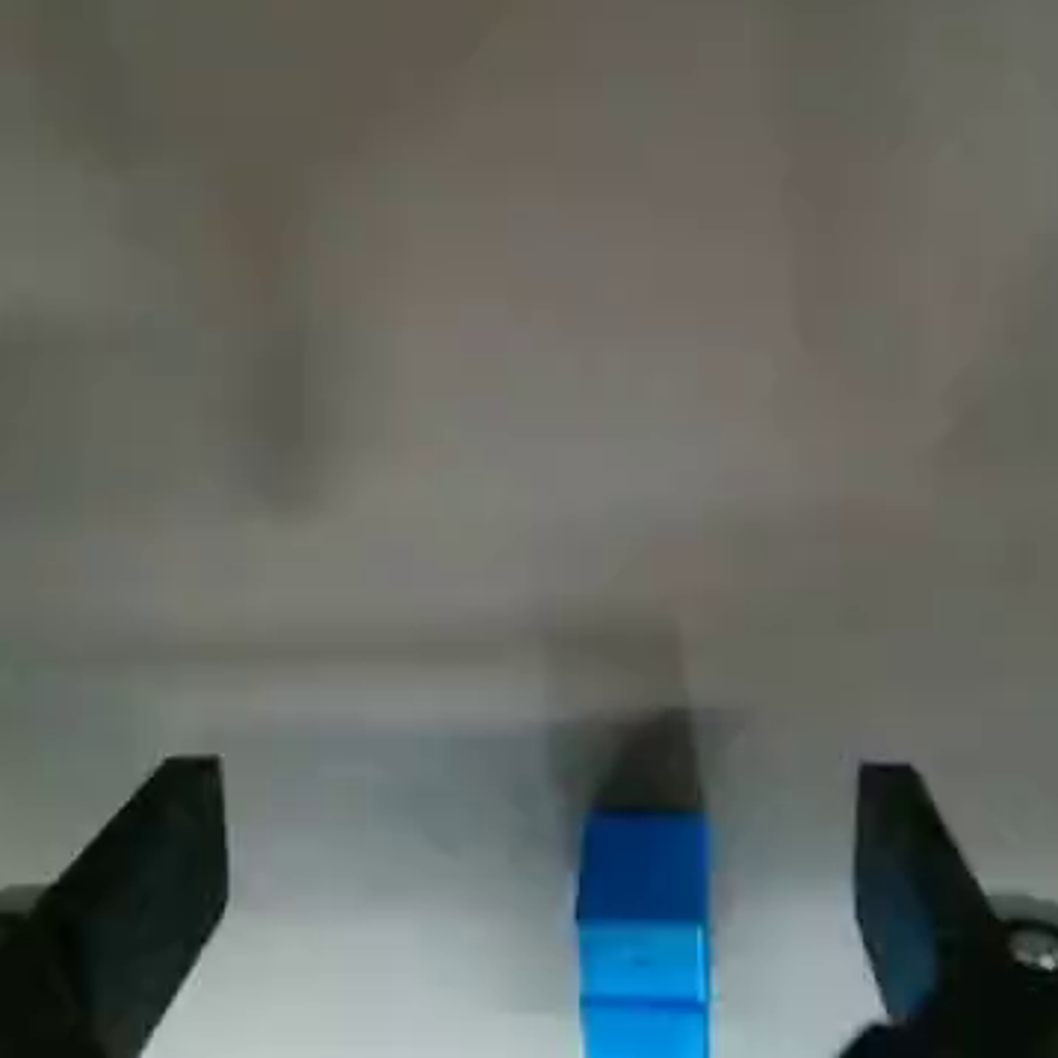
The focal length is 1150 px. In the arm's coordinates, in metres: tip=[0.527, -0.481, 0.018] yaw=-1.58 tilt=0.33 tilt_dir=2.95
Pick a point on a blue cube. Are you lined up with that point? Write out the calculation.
Blue cube: at (645, 947)
Where the gripper would land: (560, 706)
Gap right in the picture ≈ 0.013 m
Gap up in the picture ≈ -0.023 m
Picture right, in the arm's axes = (cos(yaw), sin(yaw)) = (cos(-1.58), sin(-1.58)) = (-0.009, -1.000)
Picture up, in the arm's axes = (-sin(yaw), cos(yaw)) = (1.000, -0.009)
Move = gap right * picture right + gap up * picture up = 0.013 * (-0.009, -1.000) + (-0.023) * (1.000, -0.009) = (-0.023, -0.013) m
Target = tip + move = (0.527, -0.481) + (-0.023, -0.013) = (0.504, -0.494) m
Distance to move = sqrt((-0.023)^2 + (-0.013)^2) = 0.026 m
Lined up (within 0.02 m)? 0.026 >= 0.02, so no
